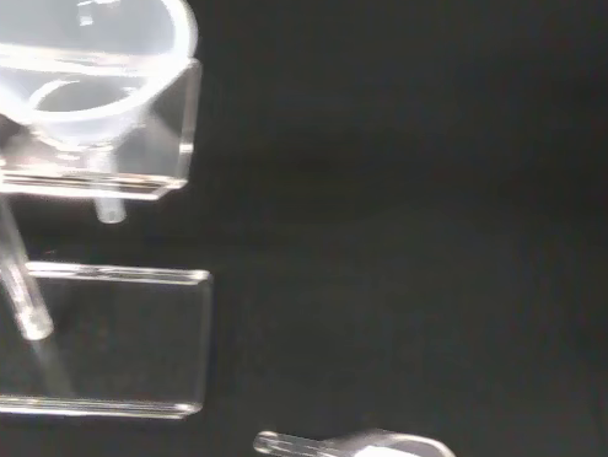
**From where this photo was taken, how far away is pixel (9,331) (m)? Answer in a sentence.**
From where the picture was taken, pixel (9,331) is about 0.443 metres away.

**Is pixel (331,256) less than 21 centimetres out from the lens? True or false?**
False.

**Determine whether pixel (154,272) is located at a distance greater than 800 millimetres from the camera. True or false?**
False.

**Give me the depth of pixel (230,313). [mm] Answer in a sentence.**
Pixel (230,313) sits 464 millimetres from the camera.

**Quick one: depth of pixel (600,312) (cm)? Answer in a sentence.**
The depth of pixel (600,312) is 48.9 centimetres.

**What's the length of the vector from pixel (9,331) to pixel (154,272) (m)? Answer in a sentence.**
Pixel (9,331) and pixel (154,272) sit about 0.092 metres from each other.

